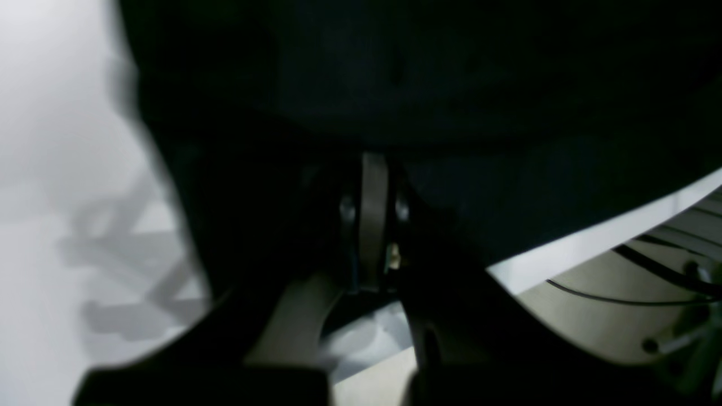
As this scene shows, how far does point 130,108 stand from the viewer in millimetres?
121

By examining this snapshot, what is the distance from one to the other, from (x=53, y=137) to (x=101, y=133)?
1.8 centimetres

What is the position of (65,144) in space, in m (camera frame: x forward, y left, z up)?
(0.120, 0.120, 0.025)

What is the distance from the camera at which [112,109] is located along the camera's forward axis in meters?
0.120

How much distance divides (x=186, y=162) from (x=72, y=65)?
2.09 inches

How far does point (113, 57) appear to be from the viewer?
0.384 feet

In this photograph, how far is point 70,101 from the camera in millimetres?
117

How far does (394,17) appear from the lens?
136mm

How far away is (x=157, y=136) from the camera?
0.407 feet

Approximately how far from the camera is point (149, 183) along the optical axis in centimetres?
12.9

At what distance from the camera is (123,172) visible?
0.126 metres

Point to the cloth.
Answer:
(395, 73)

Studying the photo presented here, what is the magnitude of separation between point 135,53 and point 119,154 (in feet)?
0.133

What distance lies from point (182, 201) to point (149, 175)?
16mm

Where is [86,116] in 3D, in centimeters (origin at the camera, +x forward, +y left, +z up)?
(11.9, 11.1, 3.6)
